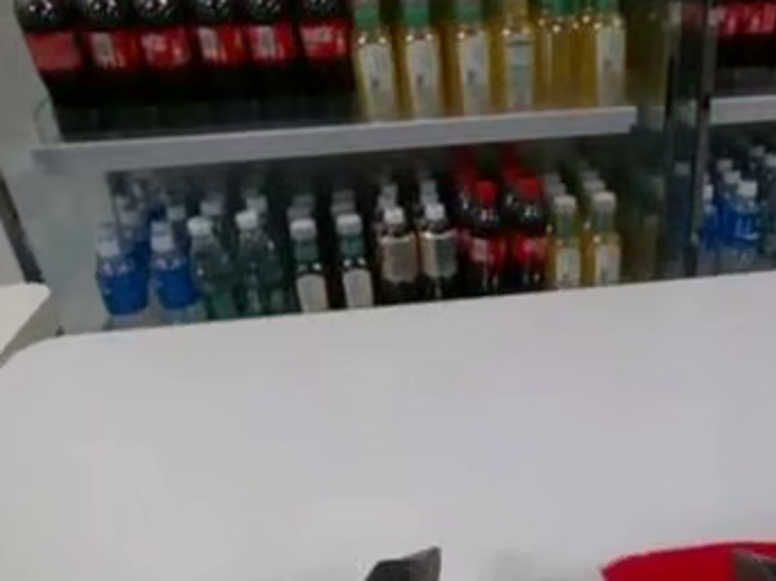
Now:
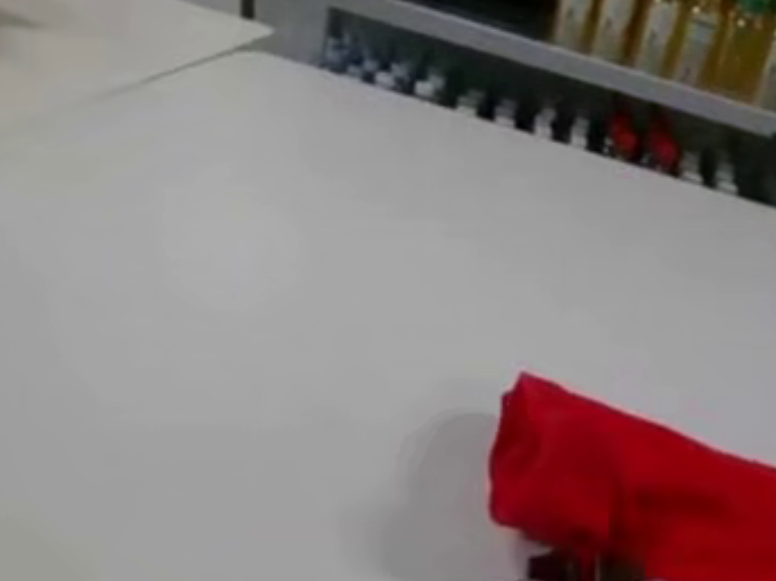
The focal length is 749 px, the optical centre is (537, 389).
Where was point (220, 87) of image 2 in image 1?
[24, 467]
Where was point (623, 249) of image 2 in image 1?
[673, 469]
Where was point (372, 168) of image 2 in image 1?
[299, 515]
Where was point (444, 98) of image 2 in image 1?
[271, 218]
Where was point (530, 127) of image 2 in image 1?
[377, 215]
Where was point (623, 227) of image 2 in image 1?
[645, 422]
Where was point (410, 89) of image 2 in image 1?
[231, 230]
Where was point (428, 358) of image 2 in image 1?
out of view
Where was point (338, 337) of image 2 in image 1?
out of view
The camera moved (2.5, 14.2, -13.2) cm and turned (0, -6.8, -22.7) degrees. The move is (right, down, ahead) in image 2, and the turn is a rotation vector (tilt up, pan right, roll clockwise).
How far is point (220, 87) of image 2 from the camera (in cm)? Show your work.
In image 1: (24, 467)
Lens distortion: small
With the camera's turn undone = (24, 467) rotated by (0, 6.8, 22.7) degrees = (152, 288)
Shift in y = 288 - 87 = 201 px
Pixels from centre = 288 - 389 = -101 px
Depth = (focal length · move down - pixels from centre · move ahead) / shift = (749 · 14.2 - (-101) · (-13.2)) / 201 = (10635.8 - 1333.2) / 201 = 9302.6 / 201 = 46.3 cm
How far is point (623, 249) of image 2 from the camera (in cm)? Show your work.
In image 1: (673, 469)
Lens distortion: small
With the camera's turn undone = (673, 469) rotated by (0, 6.8, 22.7) degrees = (722, 536)
Shift in y = 536 - 249 = 287 px
Pixels from centre = 536 - 389 = 147 px
Depth = (focal length · move down - pixels from centre · move ahead) / shift = (749 · 14.2 - 147 · (-13.2)) / 287 = (10635.8 - (-1940.4)) / 287 = 12576.2 / 287 = 43.8 cm
